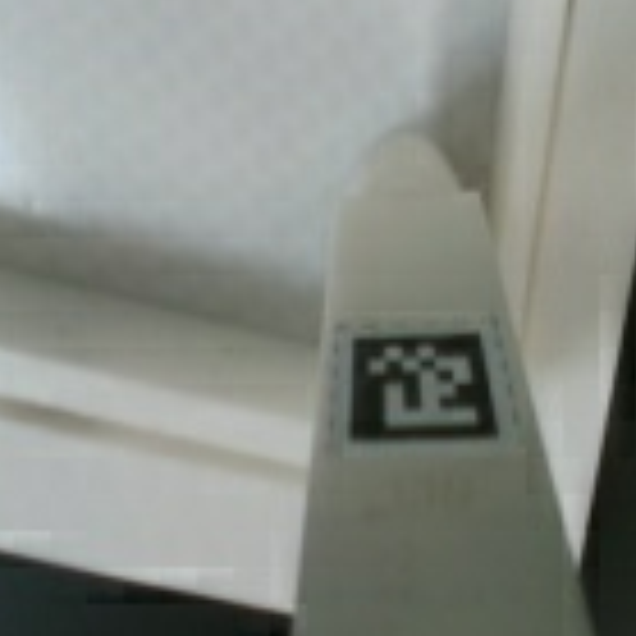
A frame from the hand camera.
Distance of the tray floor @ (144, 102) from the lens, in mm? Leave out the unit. 182
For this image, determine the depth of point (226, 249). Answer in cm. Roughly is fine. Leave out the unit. 19
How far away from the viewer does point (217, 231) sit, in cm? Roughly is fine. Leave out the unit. 19
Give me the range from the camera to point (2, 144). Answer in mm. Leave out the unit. 186
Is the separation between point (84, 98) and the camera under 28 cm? yes
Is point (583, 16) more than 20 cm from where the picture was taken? no
